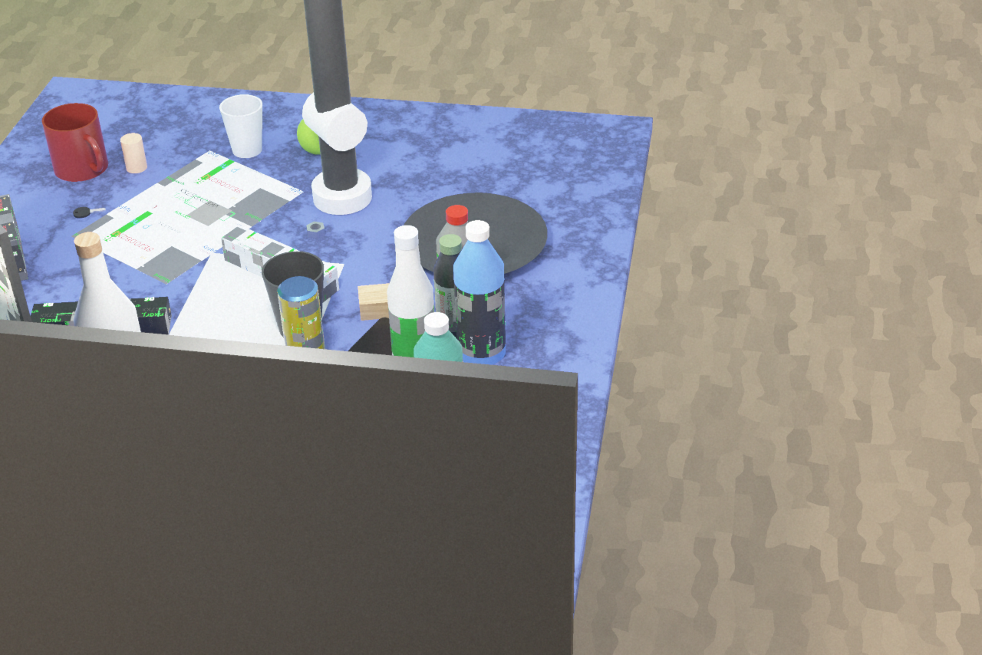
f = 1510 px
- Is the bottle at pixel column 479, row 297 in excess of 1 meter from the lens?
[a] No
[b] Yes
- [b] Yes
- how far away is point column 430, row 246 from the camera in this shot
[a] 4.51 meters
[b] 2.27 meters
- [b] 2.27 meters
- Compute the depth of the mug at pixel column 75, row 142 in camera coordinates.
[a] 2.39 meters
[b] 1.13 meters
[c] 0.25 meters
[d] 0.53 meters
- [a] 2.39 meters
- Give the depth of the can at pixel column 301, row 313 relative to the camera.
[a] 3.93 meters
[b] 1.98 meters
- [b] 1.98 meters
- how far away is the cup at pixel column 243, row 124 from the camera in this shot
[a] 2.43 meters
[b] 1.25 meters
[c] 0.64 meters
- [a] 2.43 meters
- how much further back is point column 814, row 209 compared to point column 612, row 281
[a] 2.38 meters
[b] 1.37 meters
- [b] 1.37 meters
